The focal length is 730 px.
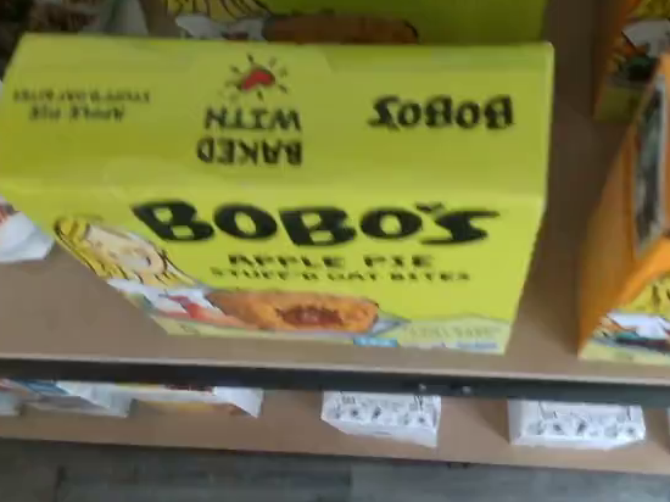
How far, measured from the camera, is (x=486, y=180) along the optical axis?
18.8cm

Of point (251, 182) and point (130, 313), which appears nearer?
point (251, 182)

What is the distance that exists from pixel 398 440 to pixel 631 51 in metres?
0.71

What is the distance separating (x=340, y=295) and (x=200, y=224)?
0.07 metres

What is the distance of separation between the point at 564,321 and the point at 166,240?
182mm

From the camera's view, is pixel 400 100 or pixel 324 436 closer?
pixel 400 100

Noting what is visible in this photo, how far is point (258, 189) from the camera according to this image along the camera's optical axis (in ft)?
0.64

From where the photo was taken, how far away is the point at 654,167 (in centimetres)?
19.2

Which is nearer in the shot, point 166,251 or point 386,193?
point 386,193

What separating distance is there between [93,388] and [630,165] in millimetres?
818

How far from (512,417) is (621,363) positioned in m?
0.61

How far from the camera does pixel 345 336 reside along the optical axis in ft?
1.04

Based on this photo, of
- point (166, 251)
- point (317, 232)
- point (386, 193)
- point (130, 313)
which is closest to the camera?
point (386, 193)

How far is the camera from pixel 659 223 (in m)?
0.19

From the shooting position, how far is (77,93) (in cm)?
21.0

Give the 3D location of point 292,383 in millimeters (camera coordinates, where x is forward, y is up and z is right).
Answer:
(373, -67, -21)

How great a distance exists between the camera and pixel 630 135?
0.734 feet

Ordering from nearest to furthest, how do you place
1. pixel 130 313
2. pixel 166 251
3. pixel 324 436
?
pixel 166 251 → pixel 130 313 → pixel 324 436

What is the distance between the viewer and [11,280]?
367 millimetres

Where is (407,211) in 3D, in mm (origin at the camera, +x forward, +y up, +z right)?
(197, 11, 20)

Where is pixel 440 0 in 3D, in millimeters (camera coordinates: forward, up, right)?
(284, 97, 41)

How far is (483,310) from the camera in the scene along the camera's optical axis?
0.27m

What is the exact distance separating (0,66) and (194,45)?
0.21 meters
